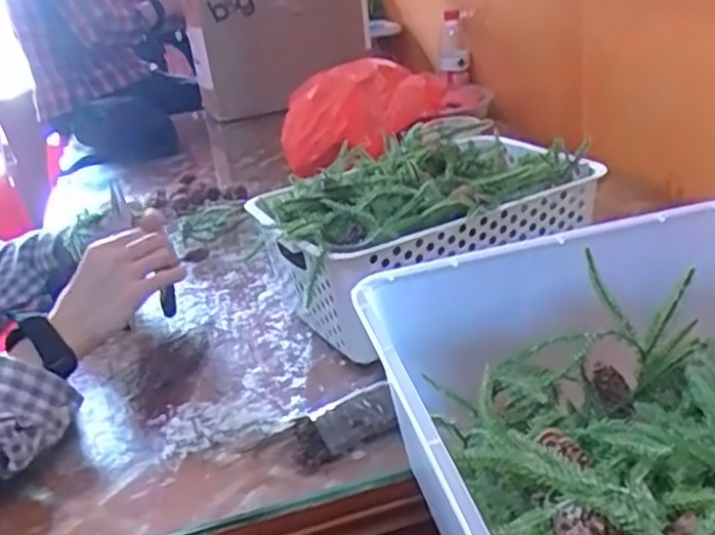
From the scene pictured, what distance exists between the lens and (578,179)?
72.6 cm

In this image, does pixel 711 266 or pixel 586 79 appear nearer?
pixel 711 266

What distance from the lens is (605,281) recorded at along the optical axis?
530mm

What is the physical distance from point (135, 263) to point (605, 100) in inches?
30.60

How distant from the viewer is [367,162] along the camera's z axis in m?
0.78

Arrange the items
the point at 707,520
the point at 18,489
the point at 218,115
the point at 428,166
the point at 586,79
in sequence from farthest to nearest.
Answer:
the point at 218,115 → the point at 586,79 → the point at 428,166 → the point at 18,489 → the point at 707,520

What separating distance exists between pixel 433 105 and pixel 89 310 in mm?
818

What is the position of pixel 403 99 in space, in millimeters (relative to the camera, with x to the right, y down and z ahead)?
(77, -284, 1296)

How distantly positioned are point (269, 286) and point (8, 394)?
335mm

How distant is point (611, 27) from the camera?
106.9 cm

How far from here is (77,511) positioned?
556mm

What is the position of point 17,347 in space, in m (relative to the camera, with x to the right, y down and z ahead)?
(-0.287, 0.068, 0.648)

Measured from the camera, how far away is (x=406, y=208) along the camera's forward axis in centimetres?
67.6

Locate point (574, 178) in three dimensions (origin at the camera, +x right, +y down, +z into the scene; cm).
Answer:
(20.9, -8.5, 73.8)

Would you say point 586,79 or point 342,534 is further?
point 586,79

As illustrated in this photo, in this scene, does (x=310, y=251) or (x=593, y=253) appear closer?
(x=593, y=253)

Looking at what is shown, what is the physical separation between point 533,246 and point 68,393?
39.5 centimetres

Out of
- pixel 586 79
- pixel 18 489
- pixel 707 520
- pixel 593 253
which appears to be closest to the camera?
pixel 707 520

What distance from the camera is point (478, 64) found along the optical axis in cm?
170.1

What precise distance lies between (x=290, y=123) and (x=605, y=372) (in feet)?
2.79

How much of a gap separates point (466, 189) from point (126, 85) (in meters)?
1.73

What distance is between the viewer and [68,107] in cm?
209.8

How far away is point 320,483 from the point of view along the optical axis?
0.55m
